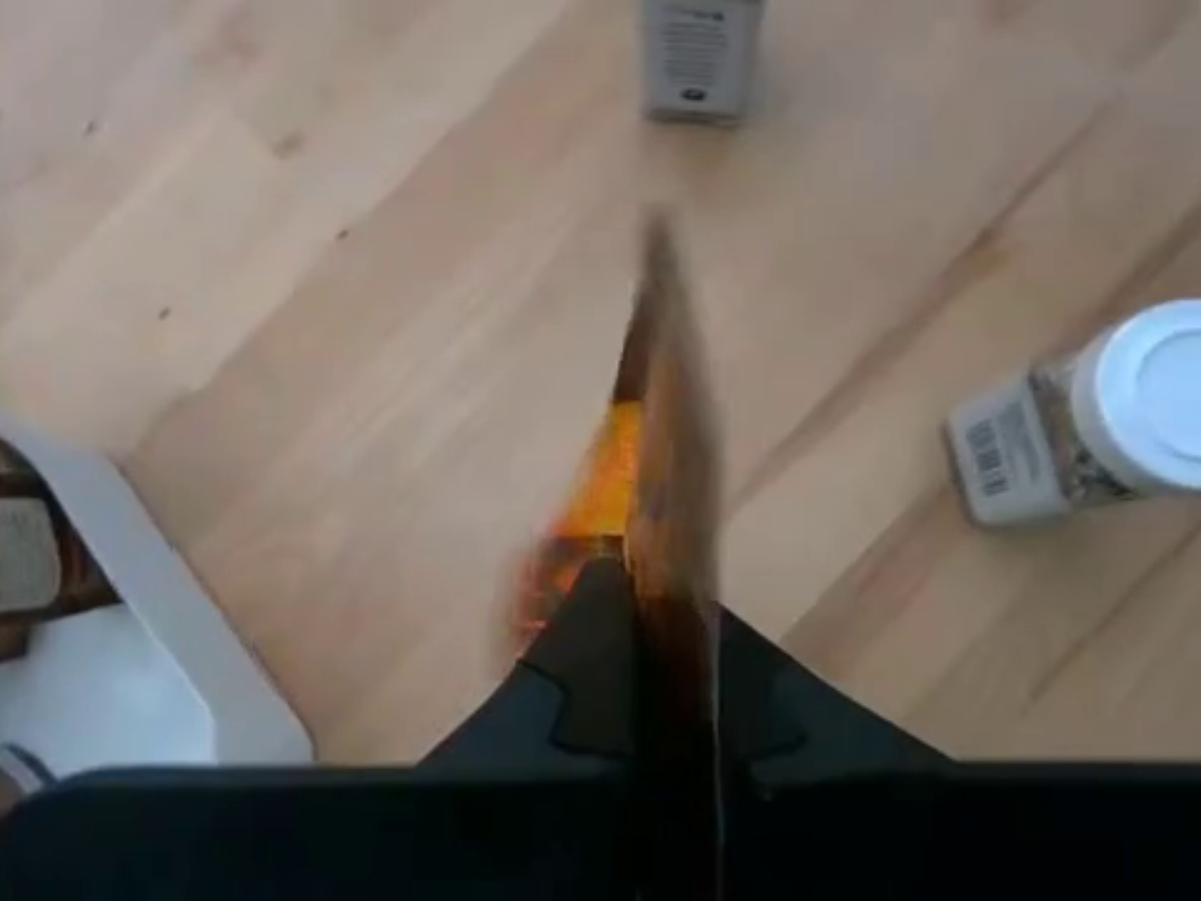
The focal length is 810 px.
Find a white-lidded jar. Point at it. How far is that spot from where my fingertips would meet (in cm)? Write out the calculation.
Where the fingertips would meet: pixel (614, 600), depth: about 11.0 cm
White-lidded jar: pixel (1174, 411), depth: about 18.6 cm
Forward = object depth - fingertip depth = 18.6 - 11.0 = 7.6 cm
Right of the fingertips: about 13.8 cm
Down from the fingertips: about -3.0 cm
Total distance = sqrt(forward^2 + right^2 + down^2) = sqrt(7.6^2 + 13.8^2 + (-3.0)^2) = 16.0 cm
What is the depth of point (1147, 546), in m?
0.28
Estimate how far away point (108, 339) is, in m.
0.35
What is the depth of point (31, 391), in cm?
35.0
